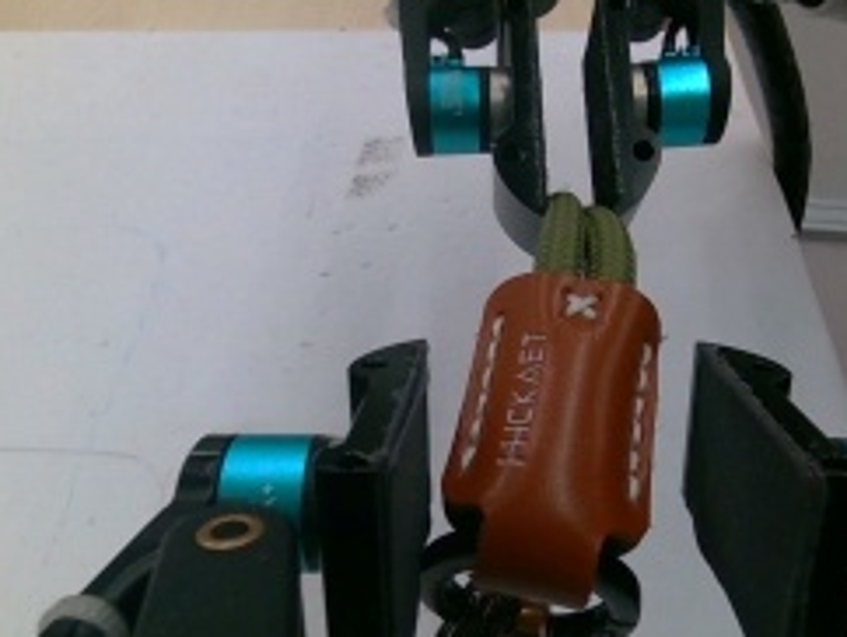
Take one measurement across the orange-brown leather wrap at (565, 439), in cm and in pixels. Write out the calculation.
True size ≈ 2.0 cm
Edges: (461, 420), (650, 455)
Size in pixels = √((650 − 461)² + (455 − 420)²) = 192 px
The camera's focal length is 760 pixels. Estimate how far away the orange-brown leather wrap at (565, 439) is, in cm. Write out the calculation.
Depth = focal length × true size / size in pixels = 760 × 2.0 / 192 = 7.9 cm
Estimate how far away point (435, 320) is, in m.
0.33
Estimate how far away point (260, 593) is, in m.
0.06
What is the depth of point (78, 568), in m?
0.26
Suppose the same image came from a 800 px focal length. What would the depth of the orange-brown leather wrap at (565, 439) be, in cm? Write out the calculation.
Depth = focal length × true size / size in pixels = 800 × 2.0 / 192 = 8.3 cm
